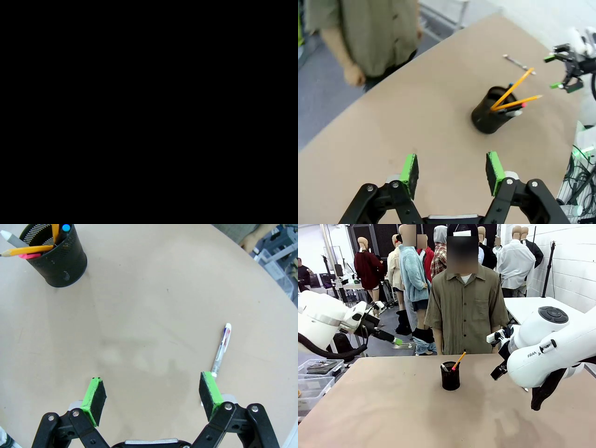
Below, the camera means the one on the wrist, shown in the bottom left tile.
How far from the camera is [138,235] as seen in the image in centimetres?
26.0

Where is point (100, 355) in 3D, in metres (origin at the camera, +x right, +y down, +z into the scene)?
(-0.070, 0.023, 0.235)

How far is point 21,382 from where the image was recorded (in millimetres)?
213

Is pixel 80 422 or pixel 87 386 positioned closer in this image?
pixel 80 422

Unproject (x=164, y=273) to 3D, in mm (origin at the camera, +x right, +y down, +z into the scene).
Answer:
(24, -108, 260)

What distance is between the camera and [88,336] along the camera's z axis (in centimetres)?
23.5

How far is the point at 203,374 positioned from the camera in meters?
0.120

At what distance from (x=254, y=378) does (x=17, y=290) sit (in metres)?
0.458

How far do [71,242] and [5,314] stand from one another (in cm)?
18.4

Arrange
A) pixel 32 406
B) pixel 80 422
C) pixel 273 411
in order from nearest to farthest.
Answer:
1. pixel 80 422
2. pixel 32 406
3. pixel 273 411

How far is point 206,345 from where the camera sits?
0.849ft

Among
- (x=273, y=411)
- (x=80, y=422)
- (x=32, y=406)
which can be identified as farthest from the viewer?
(x=273, y=411)

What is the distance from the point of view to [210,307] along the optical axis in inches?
10.47

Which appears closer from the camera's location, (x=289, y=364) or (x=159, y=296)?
(x=159, y=296)

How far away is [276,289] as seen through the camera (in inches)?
11.65

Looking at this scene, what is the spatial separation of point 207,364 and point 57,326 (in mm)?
243

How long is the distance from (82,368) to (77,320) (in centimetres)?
7.1

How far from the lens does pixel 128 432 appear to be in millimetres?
231

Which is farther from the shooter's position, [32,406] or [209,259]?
[209,259]

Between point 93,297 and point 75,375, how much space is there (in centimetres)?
11.9

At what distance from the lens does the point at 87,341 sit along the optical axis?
0.770 feet

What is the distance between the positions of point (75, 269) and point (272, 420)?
47.4 cm

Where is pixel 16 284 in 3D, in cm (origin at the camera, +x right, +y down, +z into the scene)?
(-23.7, -9.9, 22.3)
